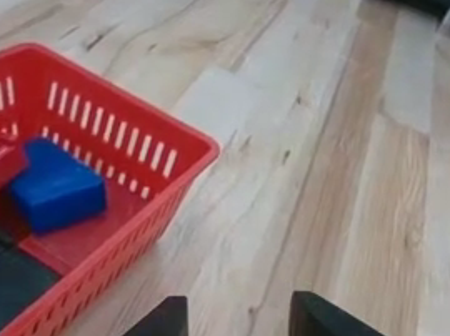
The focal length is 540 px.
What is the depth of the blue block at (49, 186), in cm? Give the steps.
Physical size ≈ 3.5 cm
Opposite edges: (19, 206), (85, 164)
Size in pixels = sqrt((85 - 19)^2 + (206 - 164)^2) = 78 px
Depth = focal length * physical size / size in pixels = 540 * 3.5 / 78 = 24.2 cm
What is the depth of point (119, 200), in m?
0.267
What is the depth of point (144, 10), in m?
0.459
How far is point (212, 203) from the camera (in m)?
0.301
